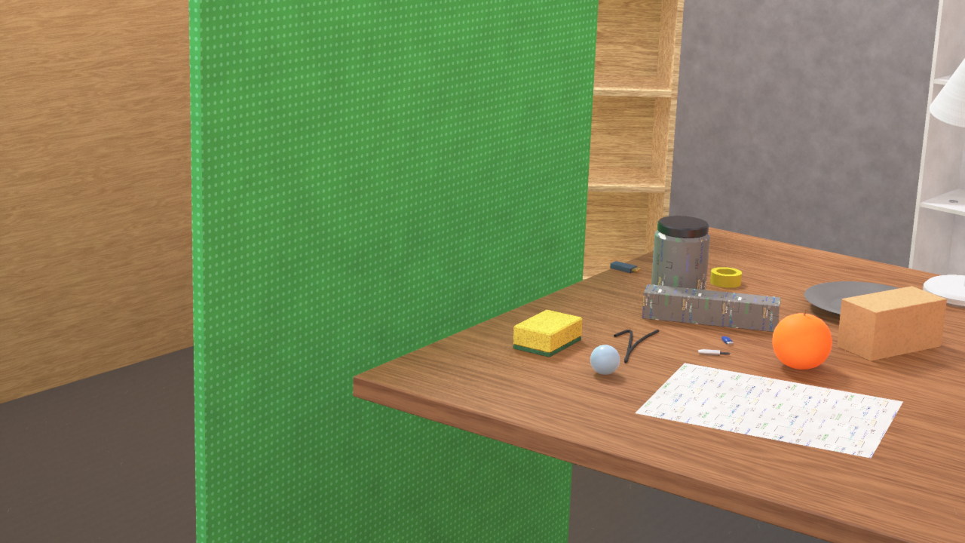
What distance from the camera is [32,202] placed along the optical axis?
436.3 centimetres

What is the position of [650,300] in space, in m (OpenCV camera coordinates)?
(0.247, 0.043, 2.491)

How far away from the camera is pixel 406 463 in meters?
2.840

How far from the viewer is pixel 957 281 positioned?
2.679m

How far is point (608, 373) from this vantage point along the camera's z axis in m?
2.256

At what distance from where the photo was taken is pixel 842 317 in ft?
7.854

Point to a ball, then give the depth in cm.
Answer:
(605,360), 224.4 cm

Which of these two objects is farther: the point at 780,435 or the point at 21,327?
the point at 21,327

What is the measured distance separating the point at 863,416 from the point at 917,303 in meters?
0.295

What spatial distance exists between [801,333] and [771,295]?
0.362 m

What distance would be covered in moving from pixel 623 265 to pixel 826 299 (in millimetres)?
330

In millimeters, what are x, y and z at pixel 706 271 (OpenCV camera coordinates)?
(335, -1, 2542)

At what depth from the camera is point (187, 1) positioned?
4609mm

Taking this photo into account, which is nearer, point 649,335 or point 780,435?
point 780,435

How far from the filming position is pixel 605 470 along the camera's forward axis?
2.024m

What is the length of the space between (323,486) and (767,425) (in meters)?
0.830

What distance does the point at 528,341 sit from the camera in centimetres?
233.5

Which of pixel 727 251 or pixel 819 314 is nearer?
pixel 819 314
